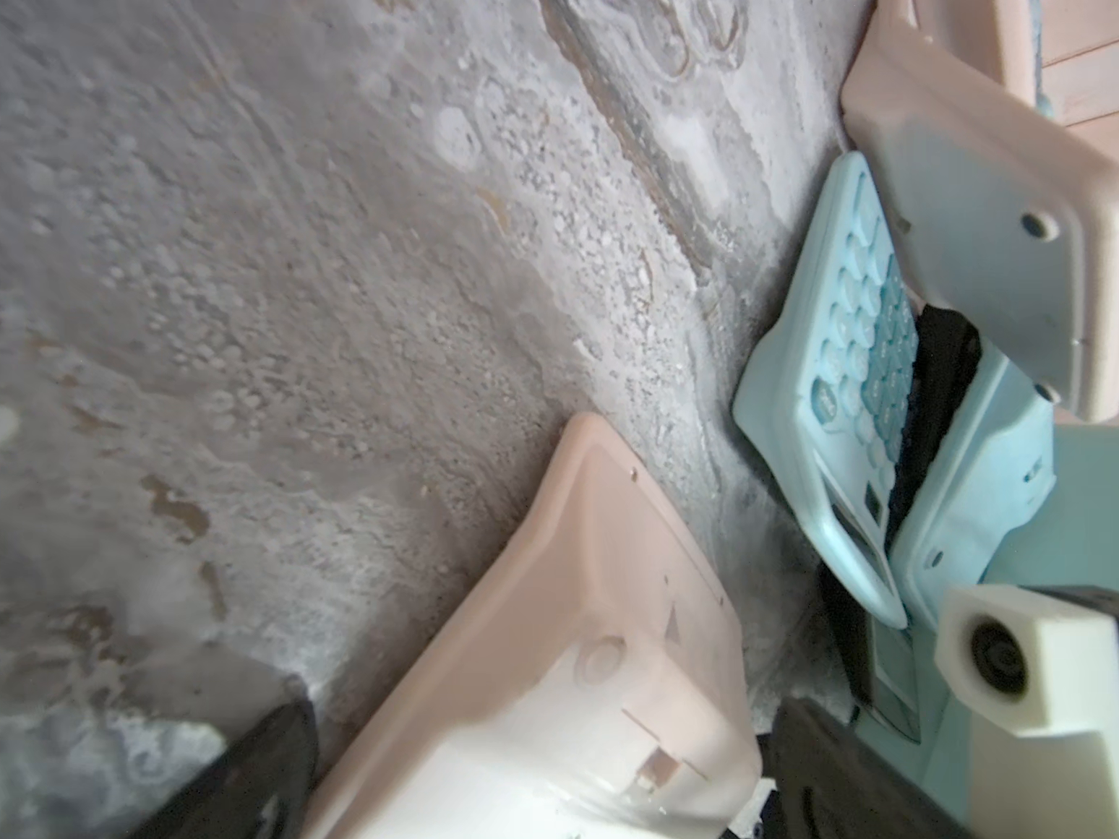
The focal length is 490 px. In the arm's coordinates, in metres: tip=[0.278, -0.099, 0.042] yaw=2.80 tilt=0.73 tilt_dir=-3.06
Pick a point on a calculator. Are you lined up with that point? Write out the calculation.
Calculator: pixel (828, 374)
Going straight down, the gripper lands at: (468, 649)
Error right in the picture ~ 0.123 m
Error up in the picture ~ 0.057 m
Picture right, in the arm's axes = (cos(yaw), sin(yaw)) = (cos(2.80), sin(2.80)) = (-0.942, 0.335)
Picture up, in the arm's axes = (-sin(yaw), cos(yaw)) = (-0.335, -0.942)
Move = error right * picture right + error up * picture up = 0.123 * (-0.942, 0.335) + 0.057 * (-0.335, -0.942) = (-0.135, -0.012) m
Goal = tip + move = (0.278, -0.099) + (-0.135, -0.012) = (0.143, -0.111) m
Length of the move = sqrt((-0.135)**2 + (-0.012)**2) = 0.136 m
Lined up (within 0.02 m)? 0.136 >= 0.02, so no
